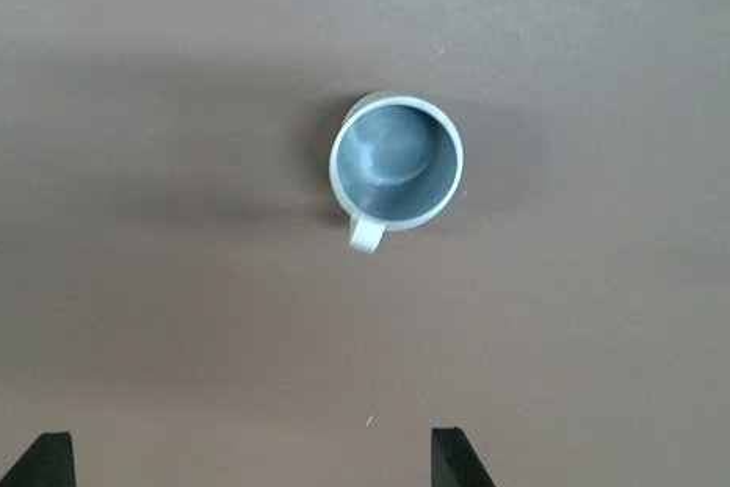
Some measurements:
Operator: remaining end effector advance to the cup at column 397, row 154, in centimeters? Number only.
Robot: 31.9
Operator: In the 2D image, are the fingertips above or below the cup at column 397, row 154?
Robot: below
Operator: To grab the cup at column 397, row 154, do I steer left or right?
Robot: right
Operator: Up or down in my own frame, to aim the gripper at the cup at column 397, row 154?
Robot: up
